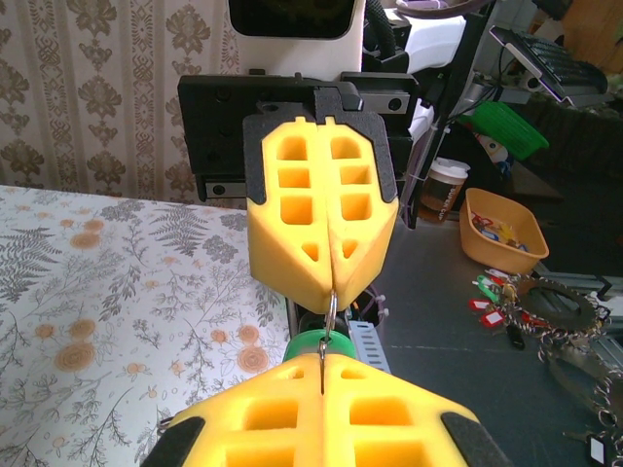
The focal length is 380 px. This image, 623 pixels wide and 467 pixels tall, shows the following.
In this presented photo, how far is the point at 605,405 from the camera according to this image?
1.712 ft

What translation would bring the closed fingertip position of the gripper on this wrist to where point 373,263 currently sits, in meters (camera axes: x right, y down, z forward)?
(0.017, -0.025, 0.031)

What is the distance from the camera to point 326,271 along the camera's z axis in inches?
4.33

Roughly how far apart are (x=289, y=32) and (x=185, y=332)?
0.432 meters

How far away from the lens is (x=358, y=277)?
117 millimetres

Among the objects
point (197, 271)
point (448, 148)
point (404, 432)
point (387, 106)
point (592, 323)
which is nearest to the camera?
point (404, 432)

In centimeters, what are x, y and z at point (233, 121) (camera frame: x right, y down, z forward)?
(-3.3, -4.6, 15.5)

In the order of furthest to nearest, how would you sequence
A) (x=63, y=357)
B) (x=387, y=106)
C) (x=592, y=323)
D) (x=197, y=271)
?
1. (x=592, y=323)
2. (x=197, y=271)
3. (x=63, y=357)
4. (x=387, y=106)

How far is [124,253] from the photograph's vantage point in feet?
1.906

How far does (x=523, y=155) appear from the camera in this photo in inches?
51.81

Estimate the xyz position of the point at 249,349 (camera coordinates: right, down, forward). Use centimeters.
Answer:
(-8.4, 15.0, 49.1)

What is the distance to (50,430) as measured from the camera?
0.365 m

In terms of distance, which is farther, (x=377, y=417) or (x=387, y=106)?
(x=387, y=106)

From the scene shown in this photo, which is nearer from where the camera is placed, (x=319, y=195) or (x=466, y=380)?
(x=319, y=195)

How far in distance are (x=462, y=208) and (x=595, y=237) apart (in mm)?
2741

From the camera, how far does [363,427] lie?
0.200 ft

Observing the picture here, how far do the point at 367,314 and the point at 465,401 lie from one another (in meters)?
0.178

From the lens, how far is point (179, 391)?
425mm

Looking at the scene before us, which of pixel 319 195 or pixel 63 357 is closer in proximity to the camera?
pixel 319 195

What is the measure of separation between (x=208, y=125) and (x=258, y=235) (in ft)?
0.207

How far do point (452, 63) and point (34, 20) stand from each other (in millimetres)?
619

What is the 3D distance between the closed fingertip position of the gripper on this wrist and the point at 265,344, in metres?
0.430

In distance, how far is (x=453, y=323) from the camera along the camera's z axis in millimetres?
614

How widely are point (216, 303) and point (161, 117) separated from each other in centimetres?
36.8

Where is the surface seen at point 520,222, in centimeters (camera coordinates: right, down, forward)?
(48.8, -2.8, 89.6)

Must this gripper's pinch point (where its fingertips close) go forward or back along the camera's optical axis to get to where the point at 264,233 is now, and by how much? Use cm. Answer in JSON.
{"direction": "forward", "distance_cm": 2.2}

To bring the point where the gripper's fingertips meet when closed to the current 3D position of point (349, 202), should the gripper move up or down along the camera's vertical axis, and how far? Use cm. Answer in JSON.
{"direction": "up", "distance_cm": 4.5}
